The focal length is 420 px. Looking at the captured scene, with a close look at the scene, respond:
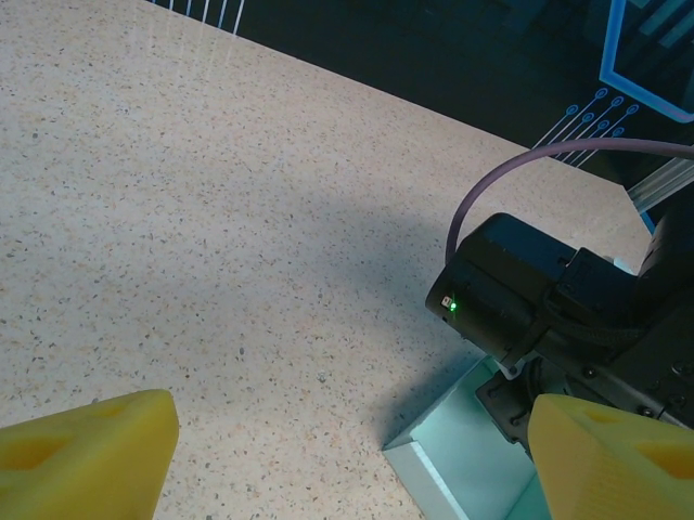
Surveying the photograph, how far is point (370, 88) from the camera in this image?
0.586 m

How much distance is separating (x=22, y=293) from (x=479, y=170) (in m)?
0.536

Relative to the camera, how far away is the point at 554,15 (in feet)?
1.735

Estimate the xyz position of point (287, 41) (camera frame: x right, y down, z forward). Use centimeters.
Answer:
(-7.4, -27.4, 52.8)

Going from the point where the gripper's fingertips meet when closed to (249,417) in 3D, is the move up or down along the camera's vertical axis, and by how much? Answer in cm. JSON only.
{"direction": "down", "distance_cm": 7.3}

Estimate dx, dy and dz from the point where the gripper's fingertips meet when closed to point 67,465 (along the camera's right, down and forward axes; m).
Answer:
(-0.042, -0.004, -0.032)

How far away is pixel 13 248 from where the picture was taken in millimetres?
276

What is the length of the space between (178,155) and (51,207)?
11.2 cm

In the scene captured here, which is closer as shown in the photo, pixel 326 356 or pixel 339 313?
pixel 326 356

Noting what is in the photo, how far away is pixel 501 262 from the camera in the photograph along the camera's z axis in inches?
8.45

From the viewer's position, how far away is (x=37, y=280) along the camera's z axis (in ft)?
0.893

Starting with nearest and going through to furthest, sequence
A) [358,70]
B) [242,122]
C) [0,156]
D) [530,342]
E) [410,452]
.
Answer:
[530,342]
[410,452]
[0,156]
[242,122]
[358,70]

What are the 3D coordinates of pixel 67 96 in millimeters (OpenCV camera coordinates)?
(-240, -140, 359)

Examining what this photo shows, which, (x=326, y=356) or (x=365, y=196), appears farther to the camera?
(x=365, y=196)

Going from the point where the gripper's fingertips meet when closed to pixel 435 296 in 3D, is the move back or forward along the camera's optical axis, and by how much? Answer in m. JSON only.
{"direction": "forward", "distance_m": 0.143}

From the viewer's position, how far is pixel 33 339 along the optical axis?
0.253m

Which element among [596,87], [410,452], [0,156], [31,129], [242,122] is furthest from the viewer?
[596,87]

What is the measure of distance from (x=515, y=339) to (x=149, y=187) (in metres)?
0.299

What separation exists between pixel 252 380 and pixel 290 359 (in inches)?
1.33

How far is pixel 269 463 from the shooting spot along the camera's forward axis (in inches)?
10.79

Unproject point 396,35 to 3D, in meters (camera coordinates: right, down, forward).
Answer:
(0.063, -0.285, 0.533)

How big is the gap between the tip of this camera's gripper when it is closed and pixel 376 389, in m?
0.255

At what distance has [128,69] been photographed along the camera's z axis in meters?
0.406

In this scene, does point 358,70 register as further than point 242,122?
Yes

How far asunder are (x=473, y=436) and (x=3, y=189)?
39.7 centimetres

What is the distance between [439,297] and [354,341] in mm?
136

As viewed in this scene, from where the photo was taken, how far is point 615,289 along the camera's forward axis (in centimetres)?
20.3
